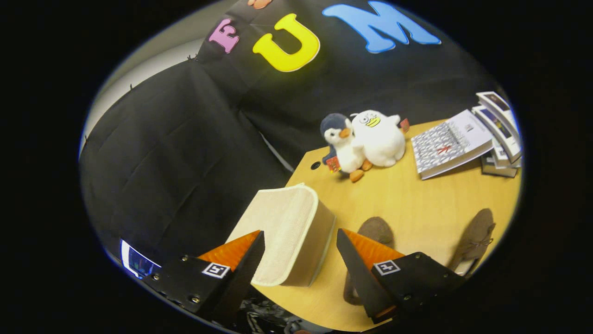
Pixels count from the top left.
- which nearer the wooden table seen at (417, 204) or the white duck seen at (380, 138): the wooden table
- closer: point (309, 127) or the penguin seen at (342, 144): the penguin seen at (342, 144)
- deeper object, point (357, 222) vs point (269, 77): point (269, 77)
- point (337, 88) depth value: 51.1 cm
